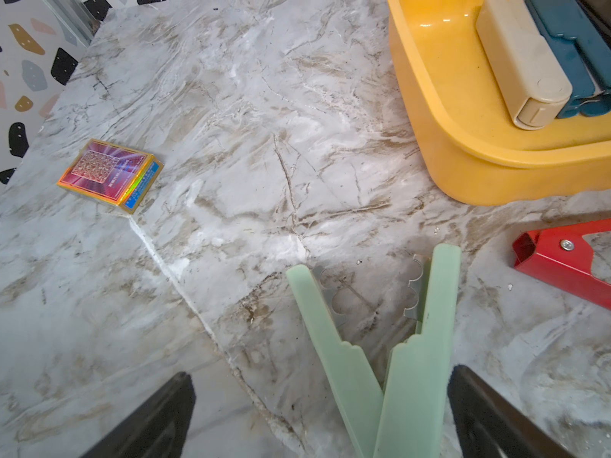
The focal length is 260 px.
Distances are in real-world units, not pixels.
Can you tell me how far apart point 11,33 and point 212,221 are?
448 mm

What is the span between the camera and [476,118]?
224 mm

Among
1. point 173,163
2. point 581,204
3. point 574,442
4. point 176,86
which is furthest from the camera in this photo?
point 176,86

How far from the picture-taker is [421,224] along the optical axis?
199 mm

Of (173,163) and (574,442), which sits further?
(173,163)

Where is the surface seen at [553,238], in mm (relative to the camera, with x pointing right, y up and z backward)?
(153, -6, -151)

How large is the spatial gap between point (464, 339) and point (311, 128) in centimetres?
21.5

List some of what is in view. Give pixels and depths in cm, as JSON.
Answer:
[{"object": "marble bench", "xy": [231, 158], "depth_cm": 26.6}, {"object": "mint-green plastic pruning pliers", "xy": [409, 357], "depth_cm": 14.1}]

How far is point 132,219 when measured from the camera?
10.19 inches

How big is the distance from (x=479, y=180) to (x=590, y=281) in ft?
0.268

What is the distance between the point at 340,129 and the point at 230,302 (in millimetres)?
181

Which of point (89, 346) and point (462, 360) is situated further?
point (89, 346)

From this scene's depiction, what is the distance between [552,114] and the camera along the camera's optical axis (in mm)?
194

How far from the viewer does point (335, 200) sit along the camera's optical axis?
0.731 ft

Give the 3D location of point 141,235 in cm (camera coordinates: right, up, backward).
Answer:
(-15.4, -0.6, -24.8)

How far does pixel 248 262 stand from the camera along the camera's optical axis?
215 mm

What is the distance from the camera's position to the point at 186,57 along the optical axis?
1.166ft

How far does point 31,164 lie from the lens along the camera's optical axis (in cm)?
32.5
